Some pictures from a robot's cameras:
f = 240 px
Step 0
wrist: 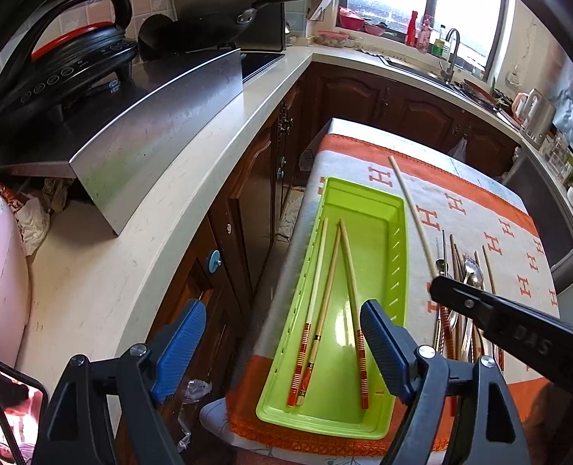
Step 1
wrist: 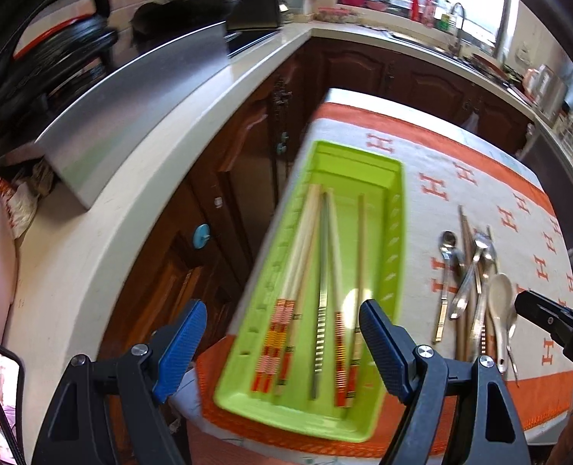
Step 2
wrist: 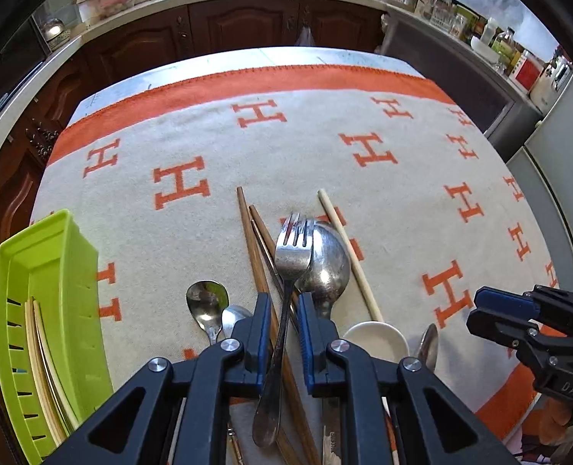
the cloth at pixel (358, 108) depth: 9.5 in
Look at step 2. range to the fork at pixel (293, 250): 5.5 in
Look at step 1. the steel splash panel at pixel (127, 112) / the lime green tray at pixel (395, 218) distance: 12.1 in
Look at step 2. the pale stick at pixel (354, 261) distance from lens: 6.2 in
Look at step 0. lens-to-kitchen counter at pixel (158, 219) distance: 7.6 in
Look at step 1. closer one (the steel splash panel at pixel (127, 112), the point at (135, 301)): the steel splash panel at pixel (127, 112)
